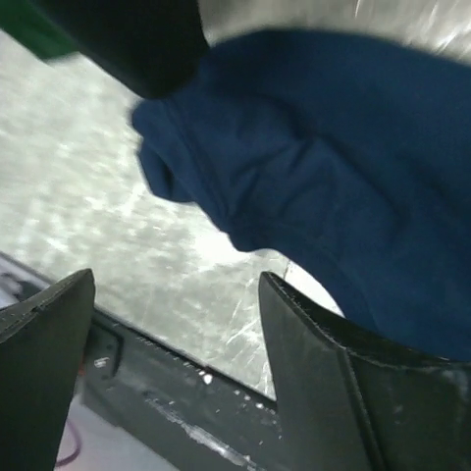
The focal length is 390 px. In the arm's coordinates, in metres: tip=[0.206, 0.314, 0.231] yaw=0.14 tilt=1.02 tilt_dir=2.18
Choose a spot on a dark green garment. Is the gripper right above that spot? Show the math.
Dark green garment: at (18, 19)
Going straight down, the gripper lands at: (325, 255)
Offset right in the image ≈ -0.191 m
Offset up in the image ≈ 0.183 m
Image right, in the arm's axes = (cos(yaw), sin(yaw)) = (cos(0.14), sin(0.14)) = (0.990, 0.140)
Image up, in the arm's axes = (-sin(yaw), cos(yaw)) = (-0.140, 0.990)
Move = offset right · image right + offset up · image up = -0.191 · (0.990, 0.140) + 0.183 · (-0.140, 0.990) = (-0.215, 0.154) m
New position = tip + move = (0.206, 0.314) + (-0.215, 0.154) = (-0.009, 0.468) m
Length of the move = √((-0.215)² + 0.154²) = 0.264 m
Lined up (within 0.02 m)? 0.264 ≥ 0.02, so no
